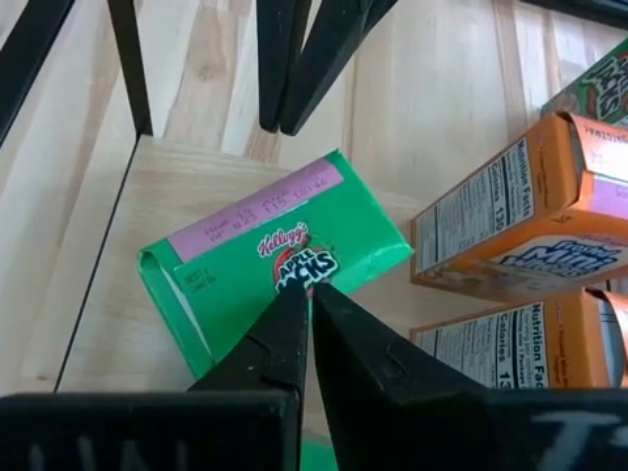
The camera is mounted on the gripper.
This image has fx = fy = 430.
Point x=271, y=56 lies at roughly 113 mm from the camera.
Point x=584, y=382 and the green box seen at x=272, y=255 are 103 mm apart.
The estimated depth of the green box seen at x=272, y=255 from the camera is 112 mm.
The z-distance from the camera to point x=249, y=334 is 75 mm.
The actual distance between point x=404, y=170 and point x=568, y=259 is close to 167 mm.
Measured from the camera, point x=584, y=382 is 135 mm away.
